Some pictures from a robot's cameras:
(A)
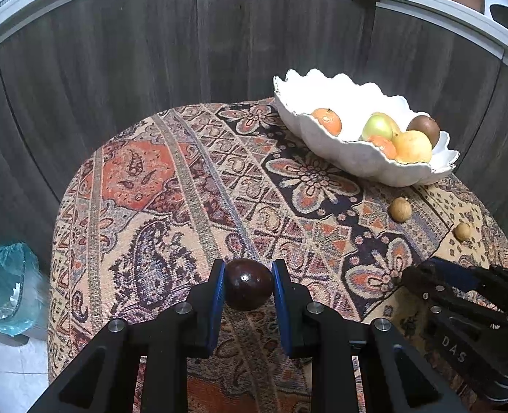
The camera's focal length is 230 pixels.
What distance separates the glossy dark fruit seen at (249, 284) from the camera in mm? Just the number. 102
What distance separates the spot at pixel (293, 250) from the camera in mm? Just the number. 181
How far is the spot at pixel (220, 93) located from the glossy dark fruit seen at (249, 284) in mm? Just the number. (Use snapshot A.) 438
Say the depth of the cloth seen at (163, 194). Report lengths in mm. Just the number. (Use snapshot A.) 212
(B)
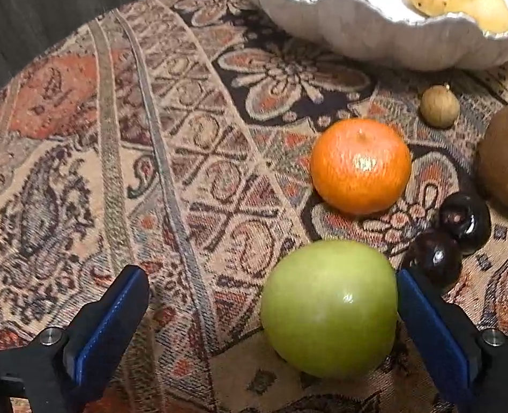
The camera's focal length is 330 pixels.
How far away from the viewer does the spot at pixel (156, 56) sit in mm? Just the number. 247
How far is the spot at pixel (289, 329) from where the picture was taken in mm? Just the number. 92
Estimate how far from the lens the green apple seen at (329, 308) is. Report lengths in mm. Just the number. 88
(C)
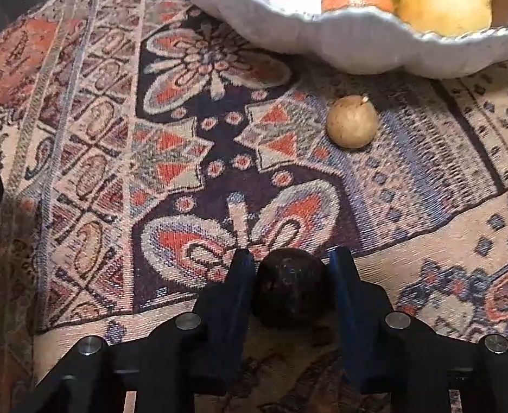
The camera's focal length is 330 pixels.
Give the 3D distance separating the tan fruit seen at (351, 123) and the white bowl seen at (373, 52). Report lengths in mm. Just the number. 34
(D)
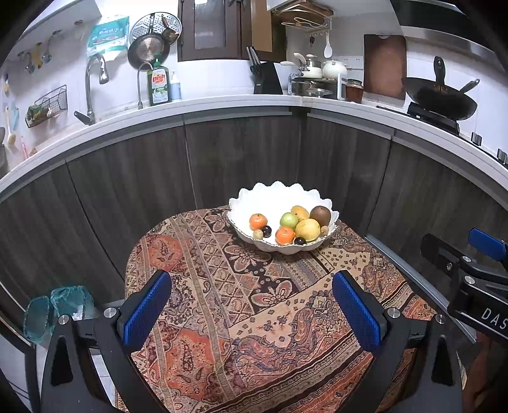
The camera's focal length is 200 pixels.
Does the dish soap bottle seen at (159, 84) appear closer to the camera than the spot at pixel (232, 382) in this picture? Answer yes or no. No.
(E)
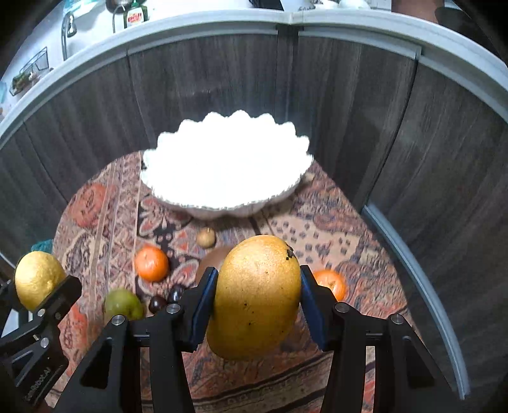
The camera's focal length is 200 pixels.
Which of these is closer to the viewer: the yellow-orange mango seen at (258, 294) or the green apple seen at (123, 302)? yellow-orange mango
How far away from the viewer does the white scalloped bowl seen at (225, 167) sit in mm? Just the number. 357
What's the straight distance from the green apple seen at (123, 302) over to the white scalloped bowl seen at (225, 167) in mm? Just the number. 284
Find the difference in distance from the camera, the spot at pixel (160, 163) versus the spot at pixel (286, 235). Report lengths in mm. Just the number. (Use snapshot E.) 45
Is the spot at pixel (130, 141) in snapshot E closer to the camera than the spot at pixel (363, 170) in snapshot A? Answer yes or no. No.
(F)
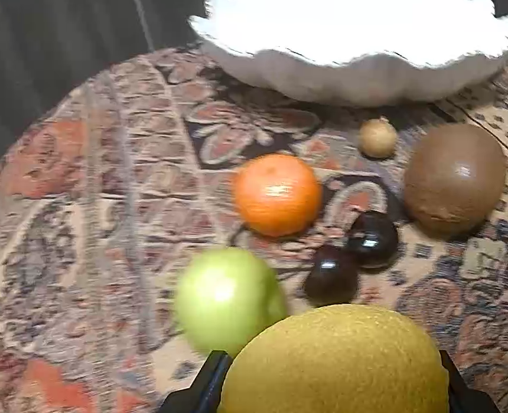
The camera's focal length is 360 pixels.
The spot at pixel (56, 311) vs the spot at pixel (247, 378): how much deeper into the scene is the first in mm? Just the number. 111
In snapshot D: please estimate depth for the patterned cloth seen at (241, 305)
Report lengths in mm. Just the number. 339
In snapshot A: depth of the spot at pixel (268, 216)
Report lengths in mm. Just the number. 205
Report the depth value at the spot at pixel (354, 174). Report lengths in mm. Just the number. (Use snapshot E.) 393
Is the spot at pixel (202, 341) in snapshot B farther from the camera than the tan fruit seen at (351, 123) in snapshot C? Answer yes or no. No.
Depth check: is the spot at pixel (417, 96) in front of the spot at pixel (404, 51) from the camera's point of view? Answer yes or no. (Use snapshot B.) No.
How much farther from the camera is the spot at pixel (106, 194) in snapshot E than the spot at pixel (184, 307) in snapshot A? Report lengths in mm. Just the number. 250
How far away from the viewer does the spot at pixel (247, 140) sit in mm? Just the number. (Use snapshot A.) 288
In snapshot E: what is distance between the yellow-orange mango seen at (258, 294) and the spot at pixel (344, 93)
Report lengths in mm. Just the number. 420
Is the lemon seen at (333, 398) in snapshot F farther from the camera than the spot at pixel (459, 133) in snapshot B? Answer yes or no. No.
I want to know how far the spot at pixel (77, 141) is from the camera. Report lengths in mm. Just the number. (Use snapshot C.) 178
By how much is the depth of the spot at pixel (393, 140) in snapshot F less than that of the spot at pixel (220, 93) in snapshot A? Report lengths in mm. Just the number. 216
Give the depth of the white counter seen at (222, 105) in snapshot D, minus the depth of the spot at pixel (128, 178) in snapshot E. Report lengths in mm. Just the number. 160
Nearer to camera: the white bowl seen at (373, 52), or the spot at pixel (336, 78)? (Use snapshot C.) white bowl seen at (373, 52)
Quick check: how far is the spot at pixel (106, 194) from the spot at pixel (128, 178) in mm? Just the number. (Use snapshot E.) 63
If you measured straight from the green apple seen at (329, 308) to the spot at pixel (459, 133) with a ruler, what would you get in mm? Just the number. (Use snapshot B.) 155
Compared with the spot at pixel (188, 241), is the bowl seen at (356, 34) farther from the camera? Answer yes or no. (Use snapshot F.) Yes.
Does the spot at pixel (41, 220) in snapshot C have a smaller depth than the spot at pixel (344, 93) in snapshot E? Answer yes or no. Yes.
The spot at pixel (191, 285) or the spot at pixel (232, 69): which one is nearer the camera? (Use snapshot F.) spot at pixel (191, 285)
